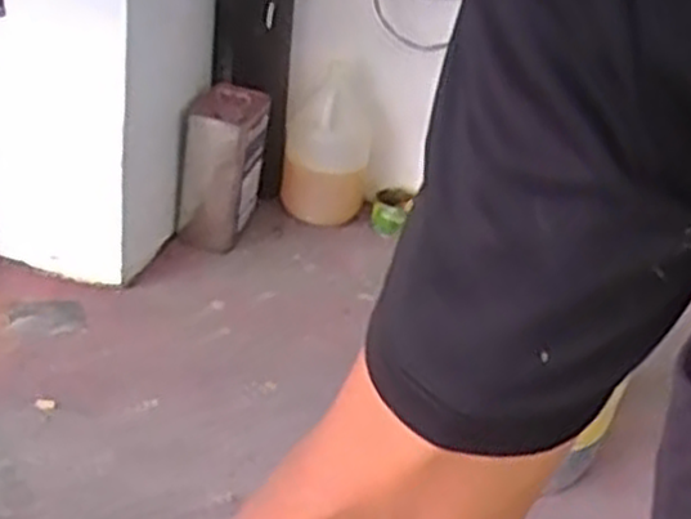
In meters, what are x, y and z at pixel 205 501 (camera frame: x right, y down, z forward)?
(-0.175, 0.302, 1.218)

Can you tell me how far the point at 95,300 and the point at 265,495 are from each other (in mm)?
1311

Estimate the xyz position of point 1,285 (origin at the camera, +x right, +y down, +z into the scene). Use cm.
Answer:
(-55.9, 4.2, 159.9)

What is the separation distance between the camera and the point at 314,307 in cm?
162.8

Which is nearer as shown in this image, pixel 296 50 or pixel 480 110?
pixel 480 110

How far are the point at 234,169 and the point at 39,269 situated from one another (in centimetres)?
36.7

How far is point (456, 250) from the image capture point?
0.836 feet

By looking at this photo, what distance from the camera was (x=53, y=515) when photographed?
118.4 cm

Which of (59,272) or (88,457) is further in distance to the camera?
(59,272)

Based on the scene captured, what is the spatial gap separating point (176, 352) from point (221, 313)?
0.117 m

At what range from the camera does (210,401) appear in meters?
1.415

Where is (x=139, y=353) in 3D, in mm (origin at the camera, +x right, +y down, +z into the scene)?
(-312, 142, 1483)

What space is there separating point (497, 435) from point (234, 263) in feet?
4.936

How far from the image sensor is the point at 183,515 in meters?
1.202

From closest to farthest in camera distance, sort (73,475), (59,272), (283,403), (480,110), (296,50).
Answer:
(480,110) → (73,475) → (283,403) → (59,272) → (296,50)

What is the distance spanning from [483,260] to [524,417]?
46 millimetres

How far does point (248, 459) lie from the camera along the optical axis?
130.5 centimetres

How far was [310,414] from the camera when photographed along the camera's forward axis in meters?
1.412

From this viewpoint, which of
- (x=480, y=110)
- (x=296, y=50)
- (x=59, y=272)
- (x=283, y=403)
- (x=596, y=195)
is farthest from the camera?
(x=296, y=50)

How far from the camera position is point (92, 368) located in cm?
144.6

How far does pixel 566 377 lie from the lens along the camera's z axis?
25.7cm

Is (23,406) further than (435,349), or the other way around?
(23,406)

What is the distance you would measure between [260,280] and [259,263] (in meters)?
0.070
